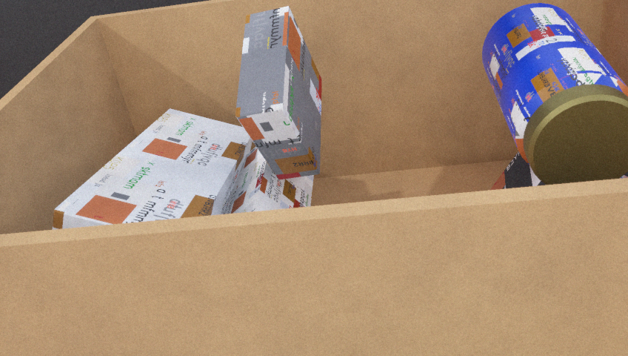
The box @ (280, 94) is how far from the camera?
35.9 cm
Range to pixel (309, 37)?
49.3 cm
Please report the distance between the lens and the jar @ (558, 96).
30.4 cm
